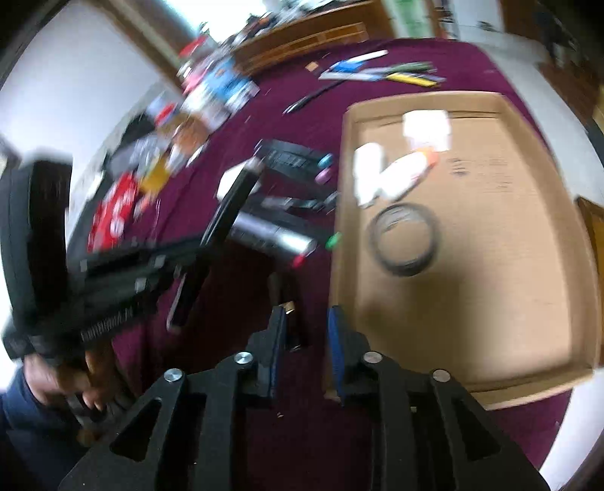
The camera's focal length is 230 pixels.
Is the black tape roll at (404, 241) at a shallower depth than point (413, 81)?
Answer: yes
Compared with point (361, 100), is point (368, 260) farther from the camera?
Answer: no
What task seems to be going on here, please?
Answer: Sorting stationery into a box.
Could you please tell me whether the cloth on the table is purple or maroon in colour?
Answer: Yes, the table is covered with a dark purple-maroon cloth.
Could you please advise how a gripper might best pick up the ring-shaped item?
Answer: Pinch its rim from above.
